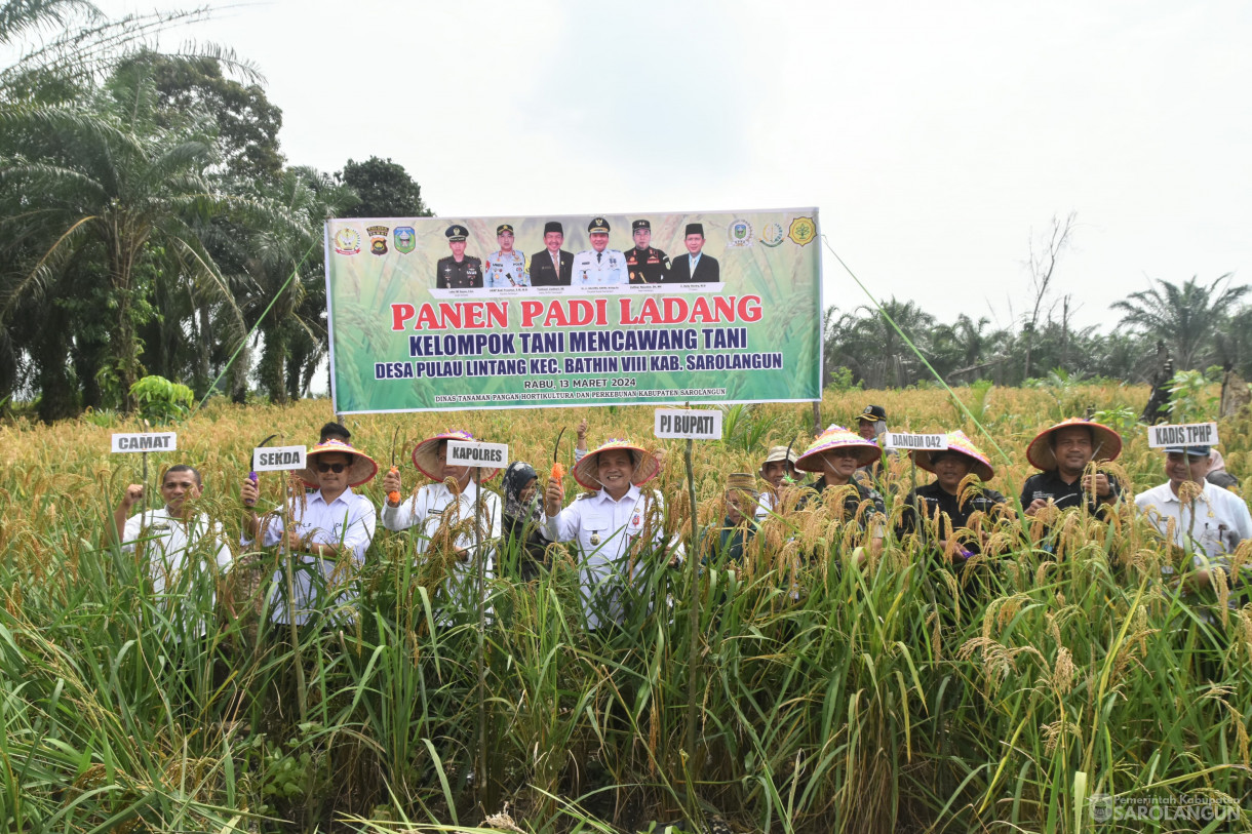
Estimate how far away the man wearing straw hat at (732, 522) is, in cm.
323.8
